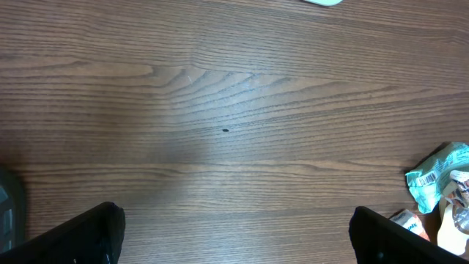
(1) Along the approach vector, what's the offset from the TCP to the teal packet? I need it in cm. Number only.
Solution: 23.6
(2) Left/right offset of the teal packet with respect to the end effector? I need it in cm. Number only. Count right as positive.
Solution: 31.0
